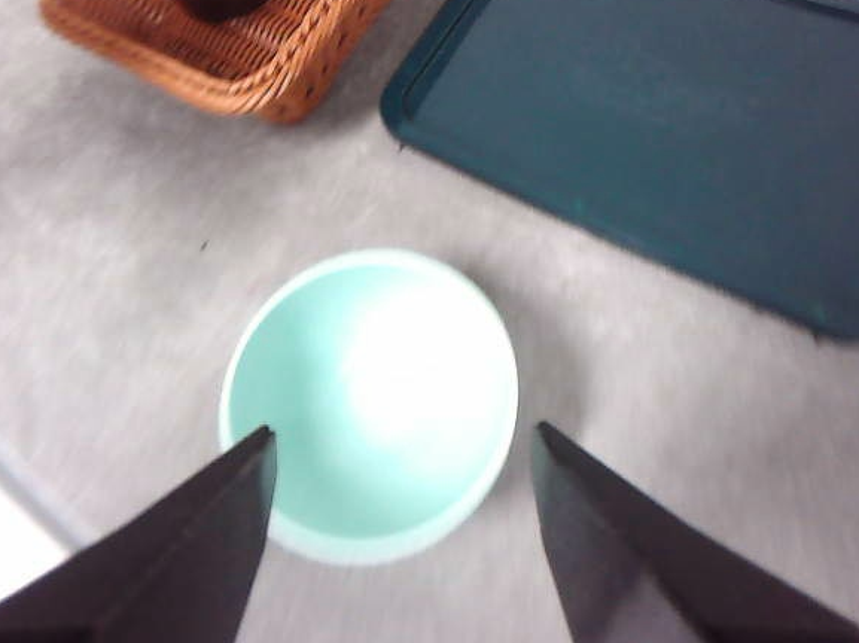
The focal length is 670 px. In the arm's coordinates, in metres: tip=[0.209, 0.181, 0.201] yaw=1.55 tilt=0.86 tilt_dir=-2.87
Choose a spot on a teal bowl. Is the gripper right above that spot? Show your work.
Teal bowl: pixel (371, 402)
Where the gripper would land: (536, 537)
Offset right in the image ≈ -0.072 m
Offset up in the image ≈ 0.060 m
Image right, in the arm's axes = (cos(yaw), sin(yaw)) = (cos(1.55), sin(1.55)) = (0.021, 1.000)
Image up, in the arm's axes = (-sin(yaw), cos(yaw)) = (-1.000, 0.021)
Move = offset right · image right + offset up · image up = -0.072 · (0.021, 1.000) + 0.060 · (-1.000, 0.021) = (-0.062, -0.071) m
New position = tip + move = (0.209, 0.181) + (-0.062, -0.071) = (0.147, 0.110) m
Distance to move = √((-0.062)² + (-0.071)²) = 0.094 m
Lined up (within 0.02 m)? 0.094 ≥ 0.02, so no
